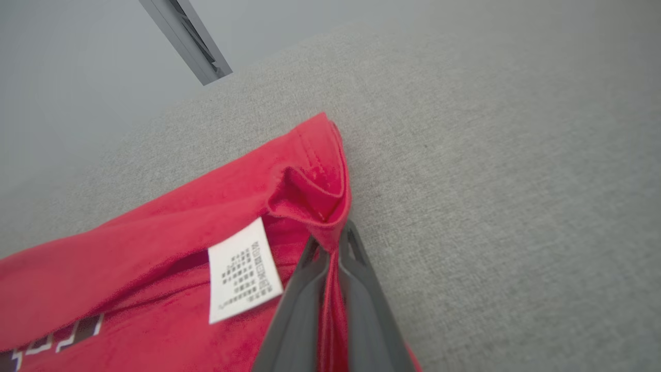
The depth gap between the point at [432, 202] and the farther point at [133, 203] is 2.3 in.
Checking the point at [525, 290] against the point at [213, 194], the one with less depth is the point at [525, 290].
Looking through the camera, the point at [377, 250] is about 4.0 in away.
